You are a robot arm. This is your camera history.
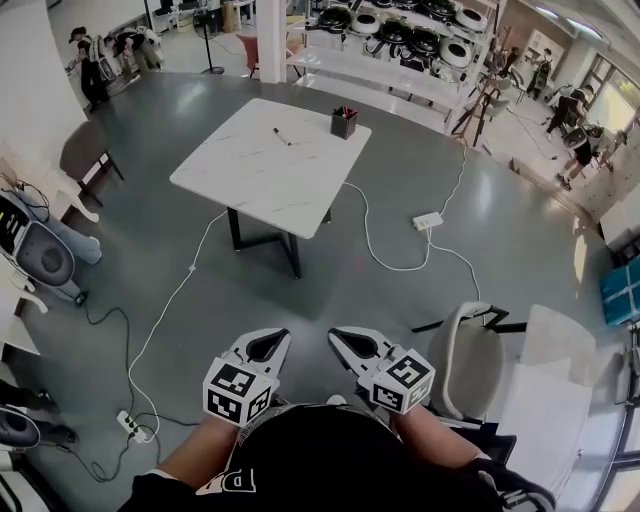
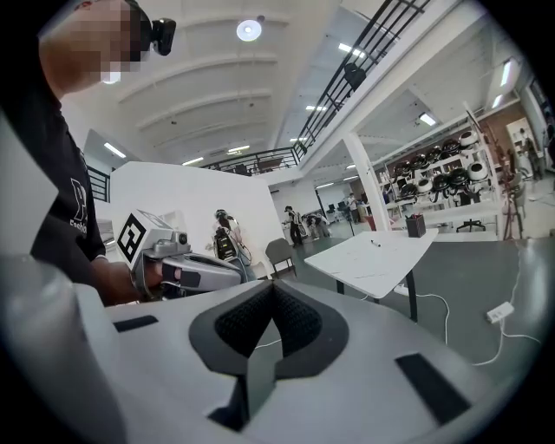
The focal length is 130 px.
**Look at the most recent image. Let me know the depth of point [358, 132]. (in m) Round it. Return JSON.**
{"result_m": 2.8}

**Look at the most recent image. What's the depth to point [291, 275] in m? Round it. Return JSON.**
{"result_m": 2.5}

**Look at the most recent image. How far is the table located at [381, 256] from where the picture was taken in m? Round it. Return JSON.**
{"result_m": 0.6}

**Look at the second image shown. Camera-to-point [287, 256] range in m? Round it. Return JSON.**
{"result_m": 2.3}

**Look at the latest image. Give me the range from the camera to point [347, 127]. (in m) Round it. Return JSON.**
{"result_m": 2.2}

